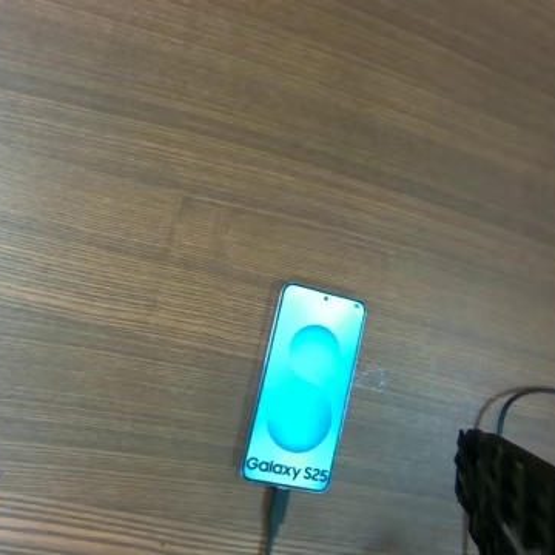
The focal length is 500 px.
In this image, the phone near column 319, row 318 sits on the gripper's right.
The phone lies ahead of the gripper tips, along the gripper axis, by 25 cm.
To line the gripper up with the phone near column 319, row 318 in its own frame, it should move 6 cm right and 12 cm down.
